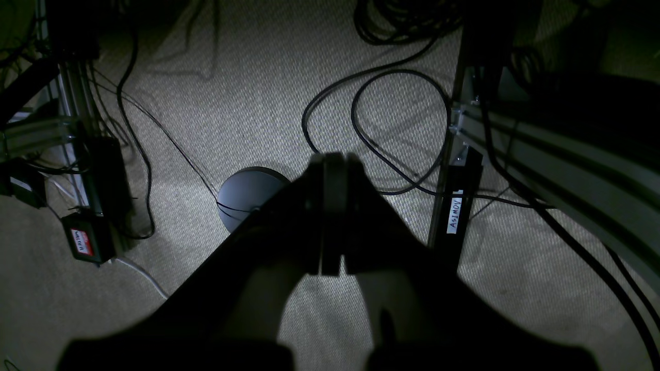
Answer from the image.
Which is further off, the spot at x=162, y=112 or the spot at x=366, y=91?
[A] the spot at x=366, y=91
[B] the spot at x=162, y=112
B
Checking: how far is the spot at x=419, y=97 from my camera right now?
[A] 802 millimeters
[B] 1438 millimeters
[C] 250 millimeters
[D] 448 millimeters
C
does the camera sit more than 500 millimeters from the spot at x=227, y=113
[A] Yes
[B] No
B
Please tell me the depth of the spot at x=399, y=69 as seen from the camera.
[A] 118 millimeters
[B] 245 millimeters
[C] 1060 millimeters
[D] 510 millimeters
B
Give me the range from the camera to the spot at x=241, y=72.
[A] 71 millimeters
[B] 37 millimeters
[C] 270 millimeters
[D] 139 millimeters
C
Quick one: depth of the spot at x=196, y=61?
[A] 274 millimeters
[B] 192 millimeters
A
